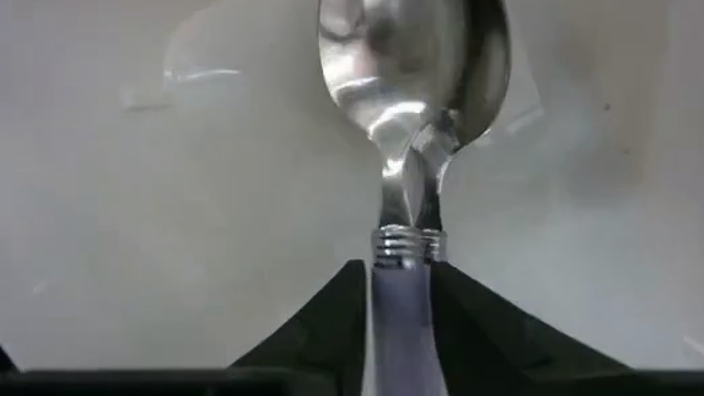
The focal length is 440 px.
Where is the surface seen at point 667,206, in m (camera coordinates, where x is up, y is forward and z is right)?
(-0.003, 0.135, 0.100)

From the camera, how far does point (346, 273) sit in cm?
9.5

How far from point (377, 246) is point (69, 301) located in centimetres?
13.5

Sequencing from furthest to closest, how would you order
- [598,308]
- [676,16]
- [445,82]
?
[598,308], [676,16], [445,82]

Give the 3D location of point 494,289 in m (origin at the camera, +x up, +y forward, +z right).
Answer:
(-0.031, 0.145, 0.048)

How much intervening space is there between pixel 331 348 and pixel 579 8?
11.8cm

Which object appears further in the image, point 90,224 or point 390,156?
point 90,224

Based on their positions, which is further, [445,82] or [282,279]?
[282,279]

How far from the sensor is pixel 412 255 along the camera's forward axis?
99 millimetres

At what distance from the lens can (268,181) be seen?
144mm

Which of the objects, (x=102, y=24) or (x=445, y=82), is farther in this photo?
(x=102, y=24)

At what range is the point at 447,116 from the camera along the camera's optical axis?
10.3 centimetres

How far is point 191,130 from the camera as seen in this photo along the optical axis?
0.467ft

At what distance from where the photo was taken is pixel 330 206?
0.144 metres

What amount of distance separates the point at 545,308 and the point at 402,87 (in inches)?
3.66

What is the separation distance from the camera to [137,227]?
15.3 centimetres

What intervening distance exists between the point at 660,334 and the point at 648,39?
96 mm

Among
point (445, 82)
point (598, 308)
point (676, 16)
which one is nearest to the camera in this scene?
point (445, 82)

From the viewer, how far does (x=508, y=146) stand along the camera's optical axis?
13.3 centimetres

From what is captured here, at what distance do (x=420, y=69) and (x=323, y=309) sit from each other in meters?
0.059

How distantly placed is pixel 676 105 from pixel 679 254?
4.8 cm

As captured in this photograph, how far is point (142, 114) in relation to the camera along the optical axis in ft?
0.469

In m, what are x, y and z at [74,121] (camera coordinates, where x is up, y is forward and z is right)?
(0.026, 0.146, -0.093)
